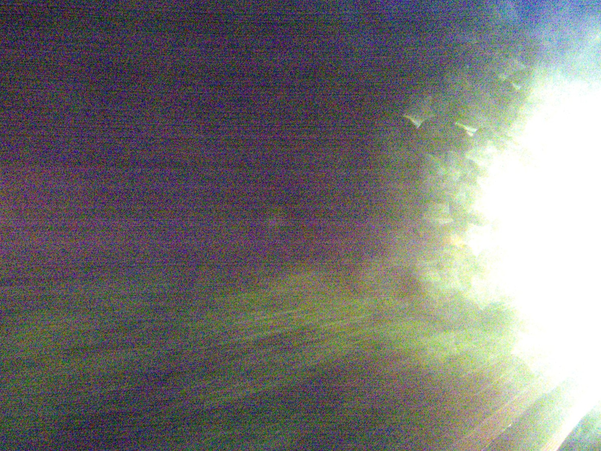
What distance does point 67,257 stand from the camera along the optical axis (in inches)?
135

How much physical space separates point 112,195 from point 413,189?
248 inches

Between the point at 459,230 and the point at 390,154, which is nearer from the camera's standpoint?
the point at 459,230

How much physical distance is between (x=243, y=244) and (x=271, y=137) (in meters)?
3.15

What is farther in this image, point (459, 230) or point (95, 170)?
point (459, 230)

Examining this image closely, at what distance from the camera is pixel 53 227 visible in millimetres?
3492

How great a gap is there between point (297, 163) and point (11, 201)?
4.98 m

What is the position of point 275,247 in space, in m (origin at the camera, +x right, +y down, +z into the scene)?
(-0.35, 0.28, 5.12)

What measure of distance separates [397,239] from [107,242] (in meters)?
5.11

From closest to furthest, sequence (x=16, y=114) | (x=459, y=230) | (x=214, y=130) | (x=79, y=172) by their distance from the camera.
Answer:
(x=79, y=172), (x=16, y=114), (x=214, y=130), (x=459, y=230)

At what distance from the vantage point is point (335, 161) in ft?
26.2

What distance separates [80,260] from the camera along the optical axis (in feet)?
11.4

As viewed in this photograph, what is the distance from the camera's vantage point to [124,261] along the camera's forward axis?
3708 mm

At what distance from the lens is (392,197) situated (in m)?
7.79

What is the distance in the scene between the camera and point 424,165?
31.9ft

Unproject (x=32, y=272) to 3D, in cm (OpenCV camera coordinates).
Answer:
(-225, 38, 317)

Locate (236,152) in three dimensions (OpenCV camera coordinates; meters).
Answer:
(-1.15, -1.25, 6.70)

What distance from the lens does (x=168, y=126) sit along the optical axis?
5.64 meters

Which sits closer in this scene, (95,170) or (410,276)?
(95,170)

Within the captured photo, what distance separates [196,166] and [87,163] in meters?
1.53

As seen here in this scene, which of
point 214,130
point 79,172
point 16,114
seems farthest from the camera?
point 214,130

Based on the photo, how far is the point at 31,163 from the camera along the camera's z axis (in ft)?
11.7

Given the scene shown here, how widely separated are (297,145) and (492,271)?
4.92 m
